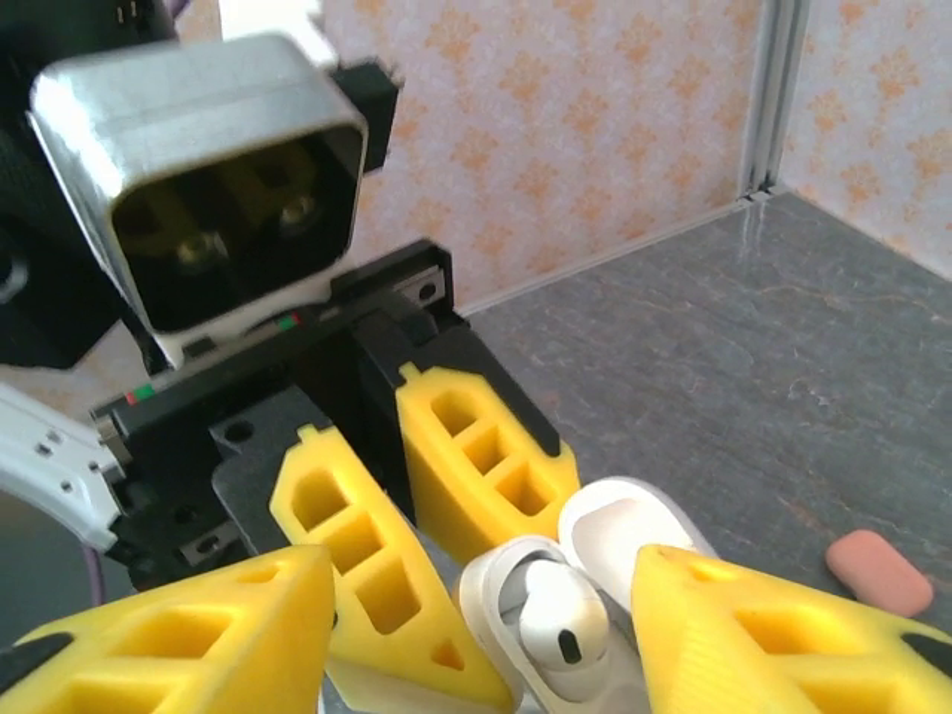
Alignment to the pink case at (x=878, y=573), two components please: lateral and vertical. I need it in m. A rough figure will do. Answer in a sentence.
Lining the jaws up with the pink case requires a translation of 0.27 m to the right and 0.24 m down.

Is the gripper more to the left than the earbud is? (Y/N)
Y

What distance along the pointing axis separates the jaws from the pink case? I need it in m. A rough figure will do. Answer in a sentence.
The approach-axis offset between the TCP and the pink case is 0.22 m.

